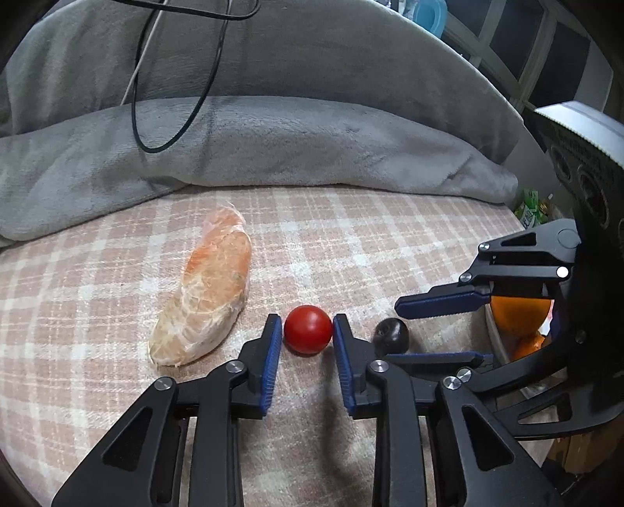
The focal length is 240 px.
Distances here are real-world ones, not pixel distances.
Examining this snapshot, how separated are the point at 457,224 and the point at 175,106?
32.0 centimetres

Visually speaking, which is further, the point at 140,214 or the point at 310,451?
the point at 140,214

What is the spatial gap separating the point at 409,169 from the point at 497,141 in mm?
271

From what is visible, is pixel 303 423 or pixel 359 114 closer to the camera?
pixel 303 423

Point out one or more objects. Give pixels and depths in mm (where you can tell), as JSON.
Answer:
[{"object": "tomato", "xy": [307, 330], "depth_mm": 112}, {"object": "cable", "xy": [134, 117]}, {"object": "checked bedsheet", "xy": [390, 242], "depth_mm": 196}]

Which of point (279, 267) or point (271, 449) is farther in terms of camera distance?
point (279, 267)

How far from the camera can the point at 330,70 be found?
0.173 metres

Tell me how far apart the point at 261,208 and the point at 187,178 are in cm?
6.4

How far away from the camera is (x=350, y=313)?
145 millimetres

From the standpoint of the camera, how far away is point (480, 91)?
21.2 cm

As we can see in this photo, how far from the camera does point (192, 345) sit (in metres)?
0.096

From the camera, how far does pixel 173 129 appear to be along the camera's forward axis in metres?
0.136

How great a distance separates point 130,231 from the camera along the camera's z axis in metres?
0.137

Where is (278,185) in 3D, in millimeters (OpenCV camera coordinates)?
(-26, -66, 205)

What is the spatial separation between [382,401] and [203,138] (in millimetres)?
185

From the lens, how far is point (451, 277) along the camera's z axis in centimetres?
19.1

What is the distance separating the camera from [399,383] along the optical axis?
0.067 meters

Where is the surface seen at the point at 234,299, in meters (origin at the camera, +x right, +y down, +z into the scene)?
(-0.035, 0.019, 0.110)
